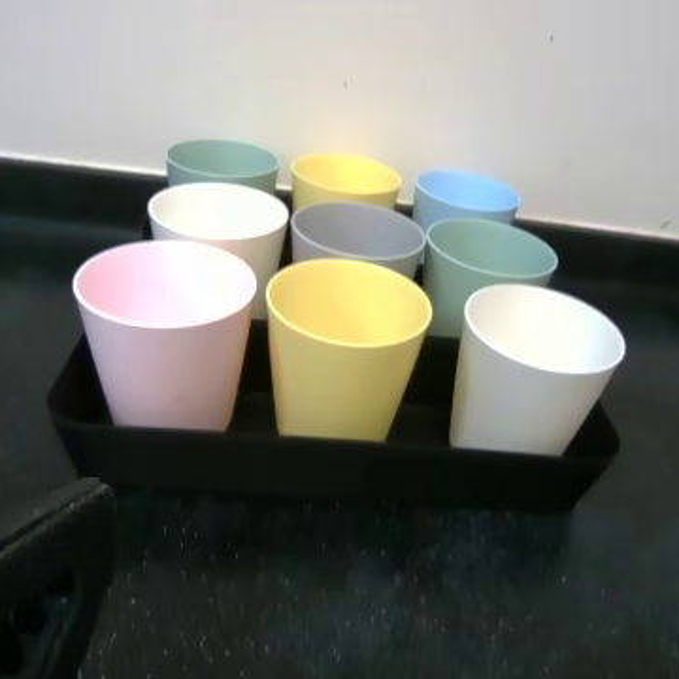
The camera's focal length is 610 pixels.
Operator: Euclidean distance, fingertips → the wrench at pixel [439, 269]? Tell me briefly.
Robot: I can't answer that: there isn't a wrench in the photo.
